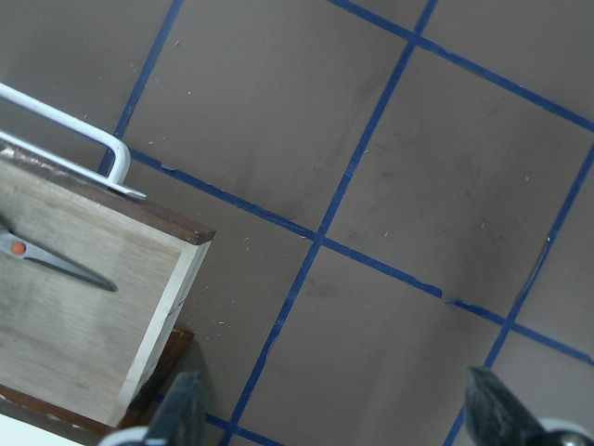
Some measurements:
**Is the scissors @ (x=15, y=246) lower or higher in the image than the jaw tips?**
higher

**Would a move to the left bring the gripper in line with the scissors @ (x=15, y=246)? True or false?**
true

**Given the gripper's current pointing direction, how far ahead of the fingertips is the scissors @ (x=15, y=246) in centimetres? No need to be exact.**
18 centimeters

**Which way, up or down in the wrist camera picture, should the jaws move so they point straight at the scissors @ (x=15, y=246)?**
up

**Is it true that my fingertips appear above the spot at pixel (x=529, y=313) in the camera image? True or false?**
false

